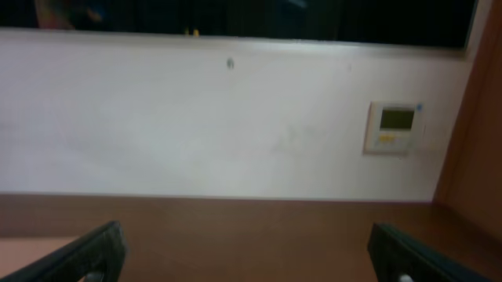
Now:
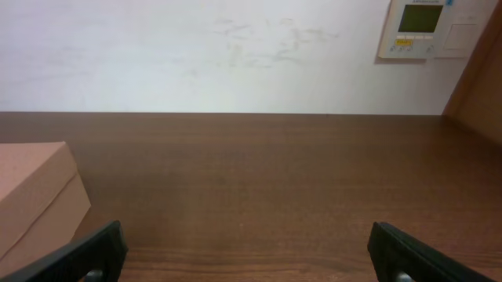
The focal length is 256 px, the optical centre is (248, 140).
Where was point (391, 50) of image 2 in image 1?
[376, 144]
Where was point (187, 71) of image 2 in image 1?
[194, 159]
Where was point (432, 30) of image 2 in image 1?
[409, 129]
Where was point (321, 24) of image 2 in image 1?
[313, 123]
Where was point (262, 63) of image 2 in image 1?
[261, 154]
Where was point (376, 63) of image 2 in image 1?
[363, 155]
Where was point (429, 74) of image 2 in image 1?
[413, 165]
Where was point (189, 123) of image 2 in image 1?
[192, 208]
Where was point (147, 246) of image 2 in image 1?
out of view
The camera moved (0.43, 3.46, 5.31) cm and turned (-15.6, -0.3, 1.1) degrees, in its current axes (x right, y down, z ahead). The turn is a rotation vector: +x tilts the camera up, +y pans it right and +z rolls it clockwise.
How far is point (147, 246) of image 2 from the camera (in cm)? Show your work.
In image 1: out of view, so can't triangulate
Depth by eye ≈ 28.5 cm
